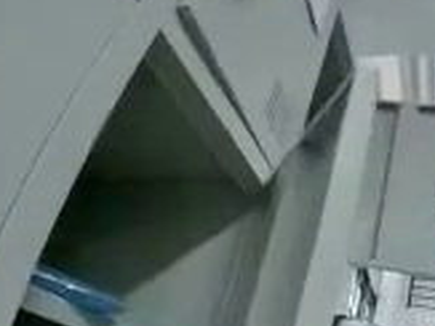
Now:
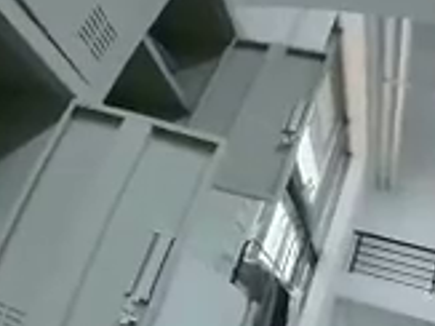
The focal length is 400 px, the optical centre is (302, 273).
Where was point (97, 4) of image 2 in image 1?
[276, 71]
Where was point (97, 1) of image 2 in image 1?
[275, 68]
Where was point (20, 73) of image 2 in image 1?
[195, 161]
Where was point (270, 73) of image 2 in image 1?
[408, 135]
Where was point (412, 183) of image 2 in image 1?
out of view
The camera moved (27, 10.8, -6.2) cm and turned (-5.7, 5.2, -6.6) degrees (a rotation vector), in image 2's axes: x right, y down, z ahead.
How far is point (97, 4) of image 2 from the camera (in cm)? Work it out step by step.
In image 1: (276, 71)
Lens distortion: too large to triangulate
Depth by eye ≈ 51.0 cm
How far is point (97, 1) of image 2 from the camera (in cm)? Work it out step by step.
In image 1: (275, 68)
Lens distortion: too large to triangulate
Depth by eye ≈ 50.8 cm
